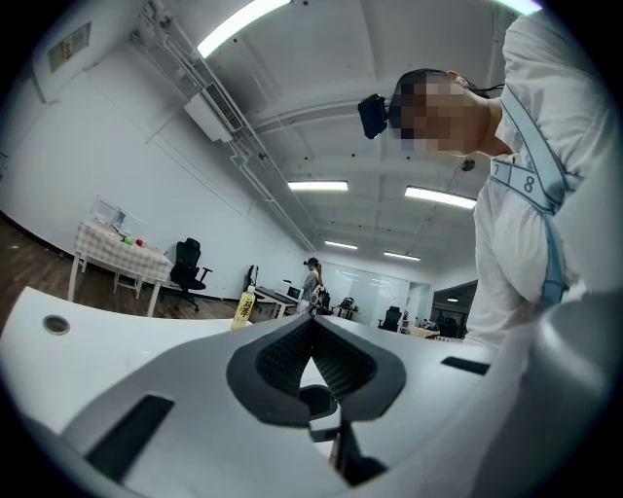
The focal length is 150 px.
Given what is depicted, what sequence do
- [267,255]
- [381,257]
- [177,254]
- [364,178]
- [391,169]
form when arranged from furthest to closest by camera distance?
1. [381,257]
2. [267,255]
3. [364,178]
4. [391,169]
5. [177,254]

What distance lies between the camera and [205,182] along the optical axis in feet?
8.00

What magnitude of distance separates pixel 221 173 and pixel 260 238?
6.825ft

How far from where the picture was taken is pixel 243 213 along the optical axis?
3.51m

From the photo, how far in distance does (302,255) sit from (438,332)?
18.941ft

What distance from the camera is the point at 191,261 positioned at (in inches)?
90.83

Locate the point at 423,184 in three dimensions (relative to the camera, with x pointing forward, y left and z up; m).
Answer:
(2.642, -2.484, 1.415)

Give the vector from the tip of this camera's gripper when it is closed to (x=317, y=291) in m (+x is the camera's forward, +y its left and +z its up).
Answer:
(2.292, -0.094, -0.675)

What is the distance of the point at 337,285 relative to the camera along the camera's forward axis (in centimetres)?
585.3

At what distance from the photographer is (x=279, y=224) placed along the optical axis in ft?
16.12

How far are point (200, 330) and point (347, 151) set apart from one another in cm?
336.5

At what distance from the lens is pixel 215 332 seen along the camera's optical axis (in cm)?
47.5

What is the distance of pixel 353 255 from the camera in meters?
6.06

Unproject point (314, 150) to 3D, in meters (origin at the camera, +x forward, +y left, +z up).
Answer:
(2.832, -0.068, 2.117)

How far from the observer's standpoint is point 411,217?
3905 millimetres

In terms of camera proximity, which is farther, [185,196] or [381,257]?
[381,257]

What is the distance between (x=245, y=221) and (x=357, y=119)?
333.8cm

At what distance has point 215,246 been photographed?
2949 mm

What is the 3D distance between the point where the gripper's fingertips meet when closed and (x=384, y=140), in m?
3.11

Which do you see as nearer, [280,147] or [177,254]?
[177,254]

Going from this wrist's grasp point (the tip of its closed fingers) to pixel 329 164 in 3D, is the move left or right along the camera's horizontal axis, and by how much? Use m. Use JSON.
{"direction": "right", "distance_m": 0.402}

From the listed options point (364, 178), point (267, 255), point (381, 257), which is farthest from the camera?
point (381, 257)

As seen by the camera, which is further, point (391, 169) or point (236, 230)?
point (236, 230)

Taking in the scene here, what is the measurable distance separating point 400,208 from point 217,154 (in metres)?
4.76

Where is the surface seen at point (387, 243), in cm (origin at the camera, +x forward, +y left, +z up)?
(581.4, -322.4, 18.4)

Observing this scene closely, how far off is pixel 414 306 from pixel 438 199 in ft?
16.32

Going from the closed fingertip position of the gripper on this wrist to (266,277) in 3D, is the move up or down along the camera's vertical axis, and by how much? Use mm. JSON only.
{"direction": "down", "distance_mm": 943}
